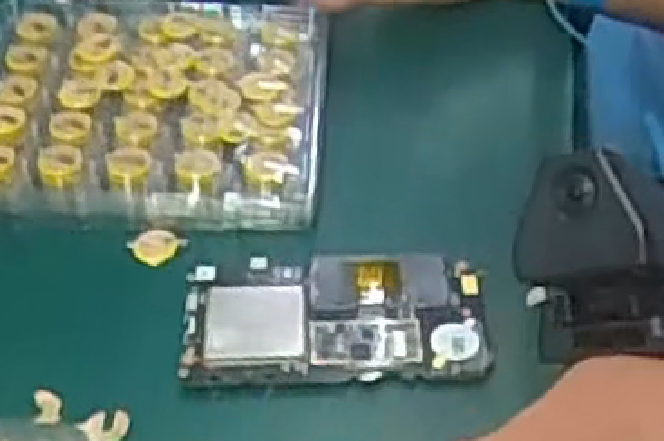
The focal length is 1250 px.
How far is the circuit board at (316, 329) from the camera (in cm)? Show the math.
Edge pixels: (182, 324), (485, 318)
Actual size ≈ 12.7 cm
Size in the image = √((485 - 182)² + (324 - 318)²) = 303 px
Distance from the camera = focal length × actual size / size in the image = 1250 × 12.7 / 303 = 52.4 cm
